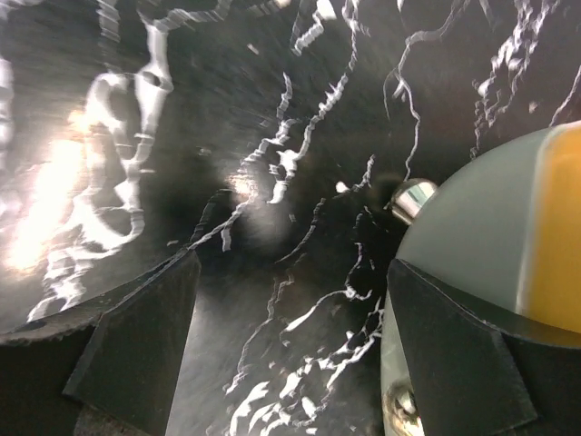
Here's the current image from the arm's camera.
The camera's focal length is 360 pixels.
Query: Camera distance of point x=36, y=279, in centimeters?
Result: 14.9 centimeters
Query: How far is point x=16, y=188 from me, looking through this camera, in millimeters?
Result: 141 millimeters
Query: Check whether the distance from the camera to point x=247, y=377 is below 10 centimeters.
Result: nope
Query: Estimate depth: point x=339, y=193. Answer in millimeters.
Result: 181 millimeters
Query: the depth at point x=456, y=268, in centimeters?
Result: 11.1 centimeters
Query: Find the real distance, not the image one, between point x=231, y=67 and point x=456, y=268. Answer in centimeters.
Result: 12.1 centimeters
